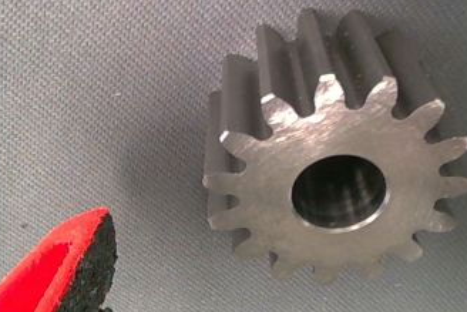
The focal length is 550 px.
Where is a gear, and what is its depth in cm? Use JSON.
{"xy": [360, 153], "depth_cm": 8.1}
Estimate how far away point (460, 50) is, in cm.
10.0
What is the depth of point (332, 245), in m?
0.091
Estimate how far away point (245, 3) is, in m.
0.094
